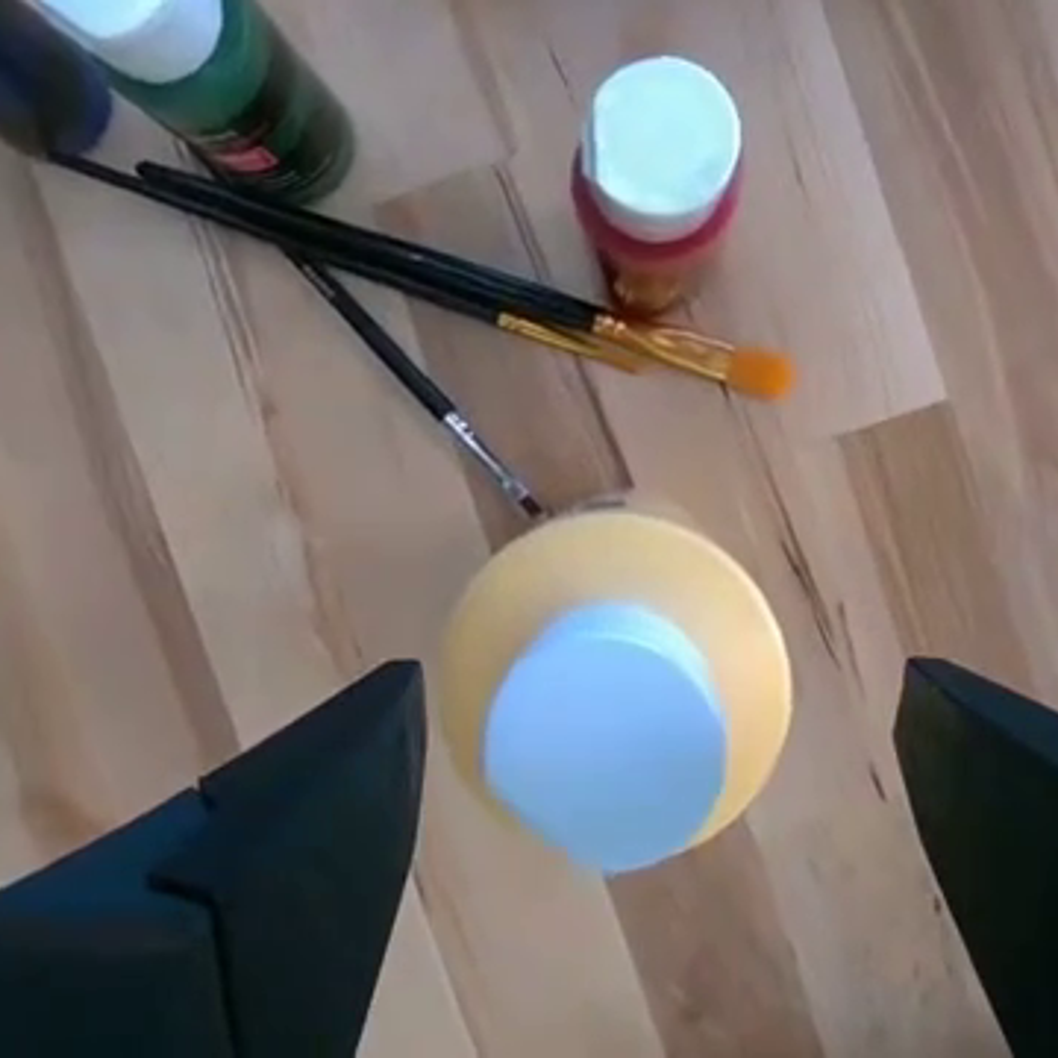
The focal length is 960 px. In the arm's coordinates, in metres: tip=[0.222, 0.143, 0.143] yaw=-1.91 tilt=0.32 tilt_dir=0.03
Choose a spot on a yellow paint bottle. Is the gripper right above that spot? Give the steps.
Yellow paint bottle: pixel (612, 692)
Where the gripper would land: (680, 694)
Error right in the picture: about -0.008 m
Error up in the picture: about 0.000 m
Picture right, in the arm's axes = (cos(yaw), sin(yaw)) = (cos(-1.91), sin(-1.91)) = (-0.333, -0.943)
Picture up, in the arm's axes = (-sin(yaw), cos(yaw)) = (0.943, -0.333)
Move = error right * picture right + error up * picture up = -0.008 * (-0.333, -0.943) + 0.000 * (0.943, -0.333) = (0.003, 0.008) m
Target = tip + move = (0.222, 0.143) + (0.003, 0.008) = (0.225, 0.151) m
Length of the move = sqrt(0.003^2 + 0.008^2) = 0.009 m
Lined up (within 0.02 m)? 0.009 < 0.02, so yes
